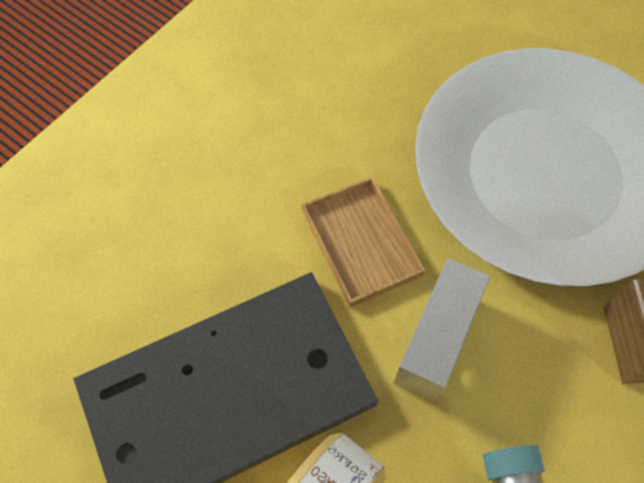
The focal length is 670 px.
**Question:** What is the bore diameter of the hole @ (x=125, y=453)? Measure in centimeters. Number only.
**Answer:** 1.2

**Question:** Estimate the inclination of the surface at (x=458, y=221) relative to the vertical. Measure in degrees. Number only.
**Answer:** 61

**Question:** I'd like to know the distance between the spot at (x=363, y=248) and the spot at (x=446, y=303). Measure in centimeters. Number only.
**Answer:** 8.0

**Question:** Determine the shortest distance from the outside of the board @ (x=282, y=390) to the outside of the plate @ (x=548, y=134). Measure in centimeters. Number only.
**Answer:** 8.8

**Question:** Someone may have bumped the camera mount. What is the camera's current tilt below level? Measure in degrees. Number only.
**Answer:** 65

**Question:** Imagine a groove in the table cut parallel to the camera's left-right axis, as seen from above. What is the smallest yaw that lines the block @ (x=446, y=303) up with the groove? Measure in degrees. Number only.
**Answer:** 64

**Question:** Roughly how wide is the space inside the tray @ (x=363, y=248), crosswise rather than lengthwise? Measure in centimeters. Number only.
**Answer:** 5.0

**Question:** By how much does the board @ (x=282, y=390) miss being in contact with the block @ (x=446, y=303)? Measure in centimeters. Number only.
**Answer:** 1.5

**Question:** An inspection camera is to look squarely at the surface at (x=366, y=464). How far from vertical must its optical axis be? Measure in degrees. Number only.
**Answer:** 58

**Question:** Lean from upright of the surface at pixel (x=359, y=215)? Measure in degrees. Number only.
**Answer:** 90

